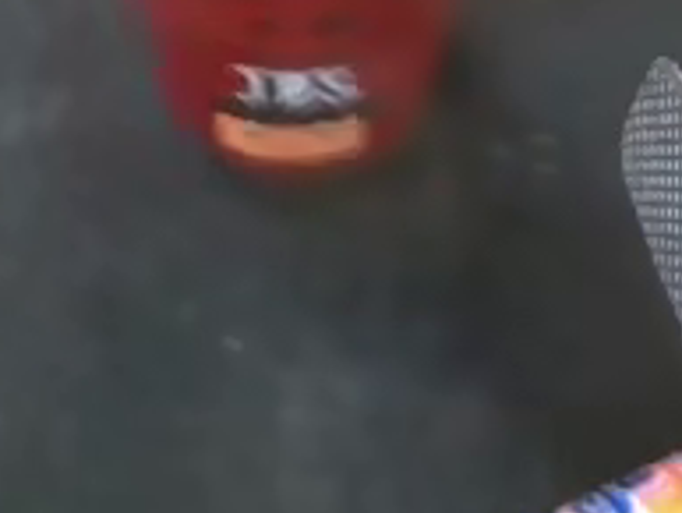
How far apart, point to point, are point (54,15) and point (623,458), in centimetres? Answer in JSON.

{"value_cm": 14.3}

Along the viewing direction, how far away is point (54,15), in centimetres? Answer in JSON.

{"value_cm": 24.1}

How far from point (252,327) is point (19,316), in centimetres? Answer in JSON.

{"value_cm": 4.7}

For the log: distance between point (51,19) and point (574,320), in centimetres? Answer in JSON.

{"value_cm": 12.3}

Check whether the distance from the camera to point (181,334) exceeds 60 cm. Answer in JSON.

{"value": false}

What's the distance to point (252,327) from the camera position, in centimetres? Answer in JSON.

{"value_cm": 23.0}

